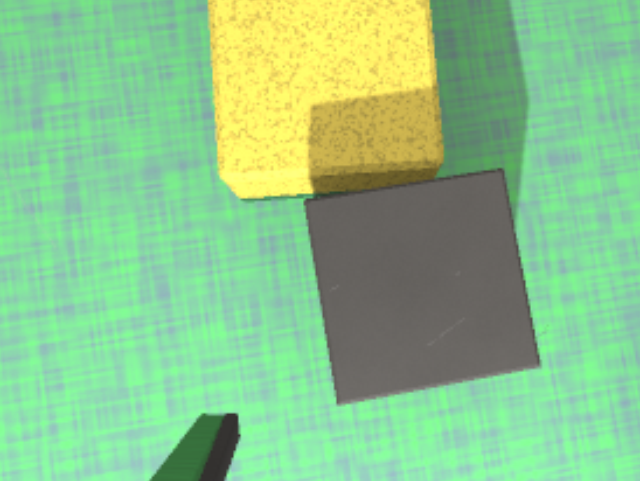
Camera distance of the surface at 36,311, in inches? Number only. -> 9.6
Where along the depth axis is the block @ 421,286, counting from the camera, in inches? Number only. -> 7.4
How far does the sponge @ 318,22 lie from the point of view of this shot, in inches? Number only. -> 8.4
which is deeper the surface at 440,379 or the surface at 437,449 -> surface at 437,449
